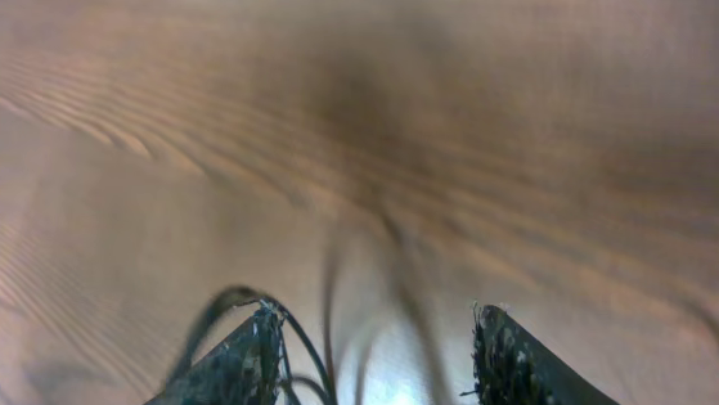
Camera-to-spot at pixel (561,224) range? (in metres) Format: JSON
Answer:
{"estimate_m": 0.233}
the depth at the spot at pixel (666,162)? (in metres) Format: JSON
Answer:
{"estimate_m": 0.218}
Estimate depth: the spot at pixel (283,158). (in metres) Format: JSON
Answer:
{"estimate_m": 0.321}
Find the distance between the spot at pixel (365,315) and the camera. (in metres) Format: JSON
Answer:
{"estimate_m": 0.267}
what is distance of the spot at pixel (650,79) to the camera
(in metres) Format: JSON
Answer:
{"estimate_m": 0.230}
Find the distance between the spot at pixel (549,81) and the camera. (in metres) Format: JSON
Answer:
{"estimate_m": 0.252}
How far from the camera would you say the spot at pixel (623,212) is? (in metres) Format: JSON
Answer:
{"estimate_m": 0.221}
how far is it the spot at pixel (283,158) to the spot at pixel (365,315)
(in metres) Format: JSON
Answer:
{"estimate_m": 0.134}
